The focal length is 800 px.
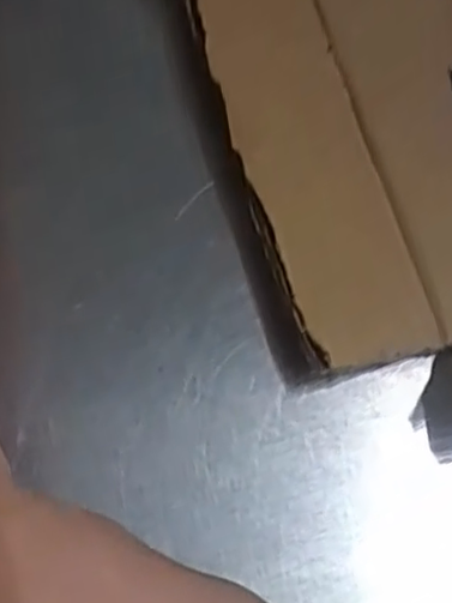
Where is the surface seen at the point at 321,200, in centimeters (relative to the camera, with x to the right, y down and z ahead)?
(3.4, -3.5, 29.4)

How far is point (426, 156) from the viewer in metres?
0.209

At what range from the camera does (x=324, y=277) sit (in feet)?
1.035

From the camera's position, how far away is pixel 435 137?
8.31 inches

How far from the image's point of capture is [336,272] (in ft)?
1.033

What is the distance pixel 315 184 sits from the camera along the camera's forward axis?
28.9cm

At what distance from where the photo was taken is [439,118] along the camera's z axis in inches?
8.36

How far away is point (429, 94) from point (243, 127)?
2.72 inches

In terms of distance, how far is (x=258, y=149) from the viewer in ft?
0.898

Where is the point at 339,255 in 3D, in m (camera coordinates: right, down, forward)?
(0.043, -0.016, 0.311)

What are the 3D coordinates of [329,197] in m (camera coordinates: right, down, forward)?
(0.036, -0.036, 0.294)

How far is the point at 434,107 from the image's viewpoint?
0.213 metres

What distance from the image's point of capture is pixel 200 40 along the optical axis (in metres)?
0.204
